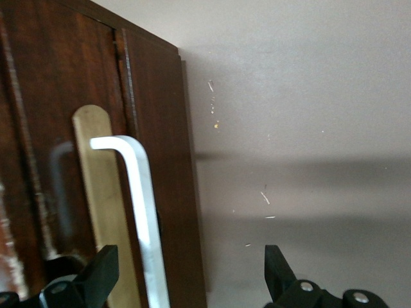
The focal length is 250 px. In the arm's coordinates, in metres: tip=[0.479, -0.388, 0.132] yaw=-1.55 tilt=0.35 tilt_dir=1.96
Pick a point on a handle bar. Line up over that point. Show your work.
Handle bar: pixel (142, 205)
Going straight down, the gripper lands at: (238, 184)
Gap right in the image ≈ -0.026 m
Gap up in the image ≈ 0.035 m, after correcting for the viewing angle (in raw pixels, the point is below the landing spot)
Image right, in the arm's axes = (cos(yaw), sin(yaw)) = (cos(-1.55), sin(-1.55)) = (0.021, -1.000)
Image up, in the arm's axes = (-sin(yaw), cos(yaw)) = (1.000, 0.021)
Move = gap right · image right + gap up · image up = -0.026 · (0.021, -1.000) + 0.035 · (1.000, 0.021) = (0.034, 0.027) m
Target = tip + move = (0.479, -0.388) + (0.034, 0.027) = (0.513, -0.361) m
Length of the move = √(0.034² + 0.027²) = 0.043 m
Lined up to begin with (within 0.02 m)? 0.043 ≥ 0.02, so no
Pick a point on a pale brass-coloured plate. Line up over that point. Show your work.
Pale brass-coloured plate: pixel (96, 193)
Going straight down, the gripper lands at: (238, 184)
Gap right in the image ≈ -0.055 m
Gap up in the image ≈ 0.041 m, after correcting for the viewing angle (in raw pixels, the point is below the landing spot)
Image right, in the arm's axes = (cos(yaw), sin(yaw)) = (cos(-1.55), sin(-1.55)) = (0.021, -1.000)
Image up, in the arm's axes = (-sin(yaw), cos(yaw)) = (1.000, 0.021)
Move = gap right · image right + gap up · image up = -0.055 · (0.021, -1.000) + 0.041 · (1.000, 0.021) = (0.040, 0.056) m
Target = tip + move = (0.479, -0.388) + (0.040, 0.056) = (0.519, -0.332) m
Length of the move = √(0.040² + 0.056²) = 0.069 m
Lined up to begin with (within 0.02 m)? 0.069 ≥ 0.02, so no
